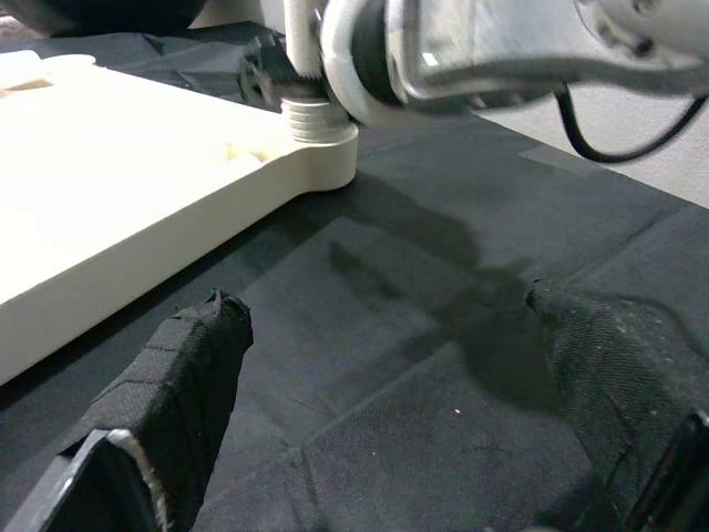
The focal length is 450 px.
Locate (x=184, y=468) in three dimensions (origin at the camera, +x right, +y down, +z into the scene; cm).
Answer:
(-2.8, 3.2, 7.0)

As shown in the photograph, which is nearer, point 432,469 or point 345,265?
point 432,469

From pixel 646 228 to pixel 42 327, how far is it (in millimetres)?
333

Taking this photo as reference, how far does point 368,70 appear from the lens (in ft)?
0.607

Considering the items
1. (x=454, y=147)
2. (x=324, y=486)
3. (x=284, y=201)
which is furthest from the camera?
(x=454, y=147)

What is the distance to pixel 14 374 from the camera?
190mm

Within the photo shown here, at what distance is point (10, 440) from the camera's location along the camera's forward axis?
16.9 centimetres

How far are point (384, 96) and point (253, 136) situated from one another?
149mm

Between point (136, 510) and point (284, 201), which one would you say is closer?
point (136, 510)

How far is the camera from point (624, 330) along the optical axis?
0.244ft

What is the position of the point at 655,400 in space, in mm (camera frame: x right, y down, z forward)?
(43, 20, 66)

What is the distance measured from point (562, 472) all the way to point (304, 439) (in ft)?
0.305

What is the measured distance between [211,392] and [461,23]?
0.422ft

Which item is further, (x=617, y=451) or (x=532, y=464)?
(x=532, y=464)

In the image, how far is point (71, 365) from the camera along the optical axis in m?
0.198

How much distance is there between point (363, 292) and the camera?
0.231m

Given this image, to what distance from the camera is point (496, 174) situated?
13.15 inches

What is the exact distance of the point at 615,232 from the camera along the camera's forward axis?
0.912ft

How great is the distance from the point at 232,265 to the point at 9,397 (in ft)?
0.369

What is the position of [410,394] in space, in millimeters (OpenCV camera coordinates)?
(20, 52, 183)

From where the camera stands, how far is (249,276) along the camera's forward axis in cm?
24.3

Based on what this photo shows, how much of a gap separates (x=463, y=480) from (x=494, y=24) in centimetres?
14.8

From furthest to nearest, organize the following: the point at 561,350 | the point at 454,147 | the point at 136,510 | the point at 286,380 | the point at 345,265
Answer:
the point at 454,147
the point at 345,265
the point at 286,380
the point at 561,350
the point at 136,510
